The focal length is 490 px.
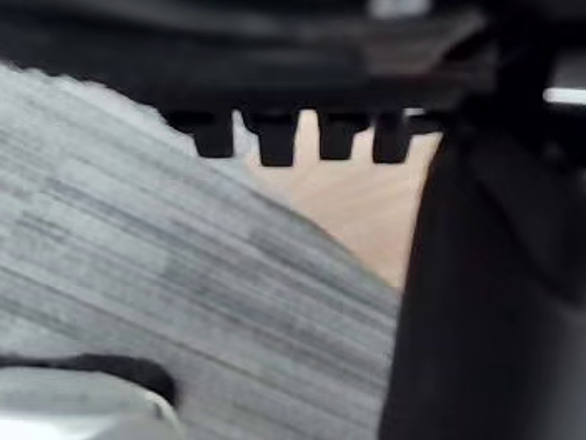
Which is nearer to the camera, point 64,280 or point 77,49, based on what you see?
point 77,49

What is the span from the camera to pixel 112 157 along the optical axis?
0.56m

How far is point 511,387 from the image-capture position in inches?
2.02

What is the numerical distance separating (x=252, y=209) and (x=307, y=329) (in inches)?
6.17

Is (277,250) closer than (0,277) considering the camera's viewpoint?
No

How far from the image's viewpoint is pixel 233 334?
568 mm

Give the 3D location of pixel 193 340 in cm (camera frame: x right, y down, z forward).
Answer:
(-10.6, 13.0, 55.2)

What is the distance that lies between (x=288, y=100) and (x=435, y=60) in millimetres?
21

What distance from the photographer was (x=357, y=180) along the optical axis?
0.47 metres

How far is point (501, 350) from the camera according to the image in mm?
52

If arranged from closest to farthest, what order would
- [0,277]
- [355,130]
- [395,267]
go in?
[355,130] < [0,277] < [395,267]

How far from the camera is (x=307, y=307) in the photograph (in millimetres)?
604

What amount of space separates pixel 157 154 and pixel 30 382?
257 mm

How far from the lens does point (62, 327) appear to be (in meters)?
0.51

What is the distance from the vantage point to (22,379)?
1.578 ft

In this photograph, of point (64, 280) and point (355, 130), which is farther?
point (64, 280)

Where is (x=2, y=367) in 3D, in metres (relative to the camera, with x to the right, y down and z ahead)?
(-0.271, 0.137, 0.488)

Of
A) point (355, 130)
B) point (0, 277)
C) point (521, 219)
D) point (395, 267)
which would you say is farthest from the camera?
point (395, 267)

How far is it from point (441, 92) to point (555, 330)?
0.03 m

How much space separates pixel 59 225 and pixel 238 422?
0.28 meters

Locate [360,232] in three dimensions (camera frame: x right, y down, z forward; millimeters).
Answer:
(78, 15, 568)

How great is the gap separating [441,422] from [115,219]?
52.7 cm

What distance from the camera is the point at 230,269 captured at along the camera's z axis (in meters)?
0.58
